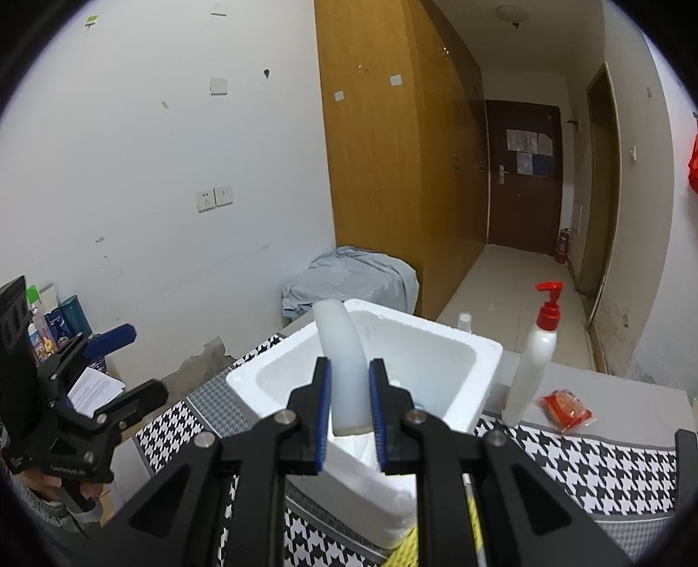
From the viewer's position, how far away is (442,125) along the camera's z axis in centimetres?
132.3

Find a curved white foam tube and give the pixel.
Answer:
(343, 367)

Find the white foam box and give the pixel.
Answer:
(458, 380)

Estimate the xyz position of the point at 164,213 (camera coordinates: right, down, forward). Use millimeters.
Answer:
(-714, -322, 815)

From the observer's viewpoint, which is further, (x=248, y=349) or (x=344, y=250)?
(x=344, y=250)

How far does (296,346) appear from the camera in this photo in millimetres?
240

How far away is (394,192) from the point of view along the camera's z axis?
51.77 inches

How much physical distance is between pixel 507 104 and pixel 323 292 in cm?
343.0

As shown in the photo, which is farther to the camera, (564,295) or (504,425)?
(564,295)

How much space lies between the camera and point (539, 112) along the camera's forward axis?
209.8 cm

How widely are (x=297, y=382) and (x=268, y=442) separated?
186mm

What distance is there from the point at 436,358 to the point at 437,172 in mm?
1418

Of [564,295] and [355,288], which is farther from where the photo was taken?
[564,295]

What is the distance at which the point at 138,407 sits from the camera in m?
0.11

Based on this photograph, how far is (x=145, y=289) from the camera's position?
0.82 meters

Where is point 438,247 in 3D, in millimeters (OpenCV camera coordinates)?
(556, -304, 1585)

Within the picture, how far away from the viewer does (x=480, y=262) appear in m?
2.75

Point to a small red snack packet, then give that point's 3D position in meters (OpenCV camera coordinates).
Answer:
(565, 406), at (0.305, 0.154, 0.260)

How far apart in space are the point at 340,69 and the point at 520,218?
296.7cm

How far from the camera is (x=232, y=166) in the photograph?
99.7 cm

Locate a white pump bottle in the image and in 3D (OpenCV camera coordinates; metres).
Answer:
(535, 362), at (0.207, 0.073, 0.239)
